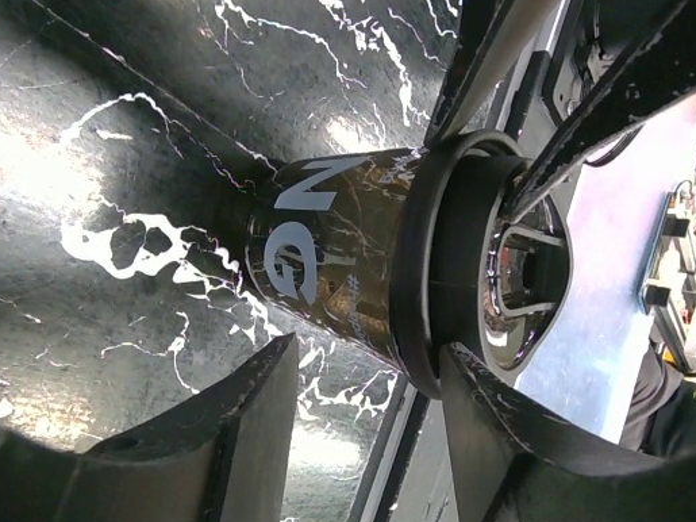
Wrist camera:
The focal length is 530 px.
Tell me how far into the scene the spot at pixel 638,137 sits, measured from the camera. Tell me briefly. Estimated at 22.7 inches.
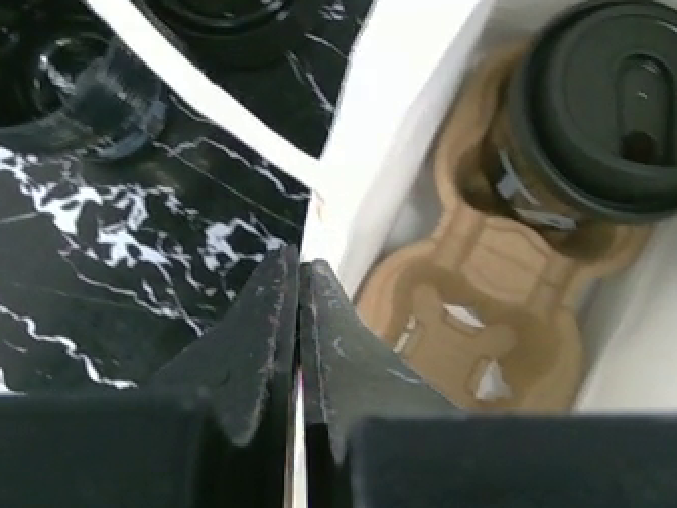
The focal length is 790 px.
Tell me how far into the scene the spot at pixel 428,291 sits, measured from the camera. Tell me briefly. Estimated at 12.2 inches.
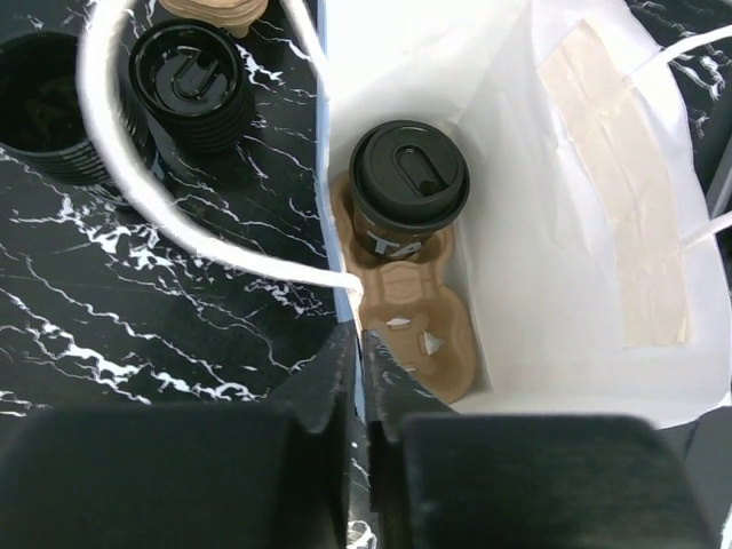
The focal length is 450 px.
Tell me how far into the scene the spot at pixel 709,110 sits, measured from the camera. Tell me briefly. Estimated at 19.7 inches.
